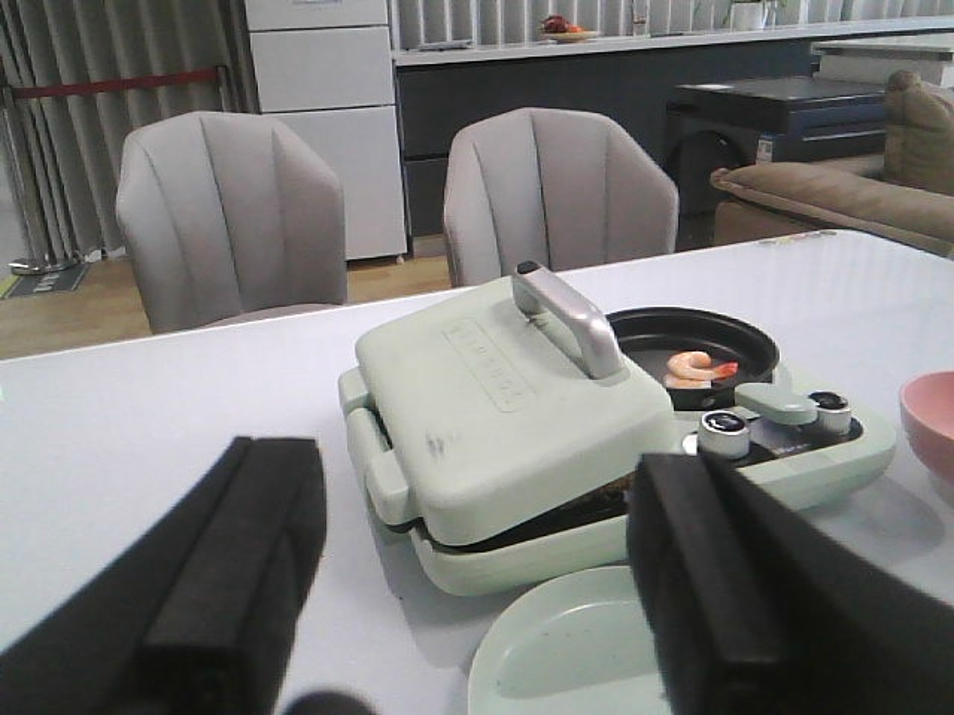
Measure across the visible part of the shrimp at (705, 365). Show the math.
Real size ≈ 5.7 cm
Opposite edges: (667, 365), (737, 365)
Apparent size = 737 - 667 = 70 px
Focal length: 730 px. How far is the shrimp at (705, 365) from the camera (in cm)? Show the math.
Distance = focal length · real size / apparent size = 730 · 5.7 / 70 = 59.4 cm
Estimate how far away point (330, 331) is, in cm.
87.6
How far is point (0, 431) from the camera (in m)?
0.695
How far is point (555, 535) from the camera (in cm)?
43.1
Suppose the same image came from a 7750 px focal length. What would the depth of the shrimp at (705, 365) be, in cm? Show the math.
Distance = focal length · real size / apparent size = 7750 · 5.7 / 70 = 631.1 cm
